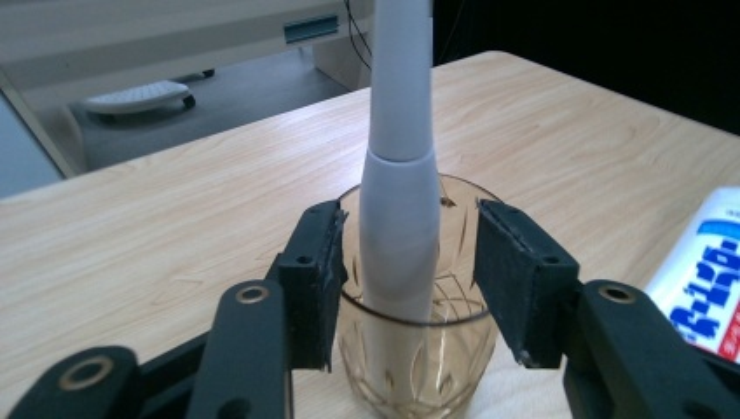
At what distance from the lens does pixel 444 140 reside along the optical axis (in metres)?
0.376

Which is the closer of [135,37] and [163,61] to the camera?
[135,37]

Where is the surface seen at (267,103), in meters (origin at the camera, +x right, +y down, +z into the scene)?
(-0.442, -0.457, 1.631)

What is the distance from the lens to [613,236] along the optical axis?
0.896 ft

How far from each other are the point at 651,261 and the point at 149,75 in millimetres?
1293

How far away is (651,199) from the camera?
0.302 m

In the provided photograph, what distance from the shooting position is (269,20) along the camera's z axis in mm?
1231

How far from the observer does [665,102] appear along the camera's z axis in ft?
3.292

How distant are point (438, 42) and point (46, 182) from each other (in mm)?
1322

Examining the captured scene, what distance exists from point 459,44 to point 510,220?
1.380m

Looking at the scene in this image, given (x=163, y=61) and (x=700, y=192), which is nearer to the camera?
(x=700, y=192)

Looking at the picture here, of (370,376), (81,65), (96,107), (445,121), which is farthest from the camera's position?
(96,107)

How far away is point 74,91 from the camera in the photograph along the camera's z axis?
1040 mm

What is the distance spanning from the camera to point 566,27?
44.96 inches

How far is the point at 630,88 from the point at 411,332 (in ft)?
4.137

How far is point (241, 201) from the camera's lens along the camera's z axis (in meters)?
0.313

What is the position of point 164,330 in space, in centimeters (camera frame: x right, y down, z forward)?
(-12.3, 7.3, 22.6)
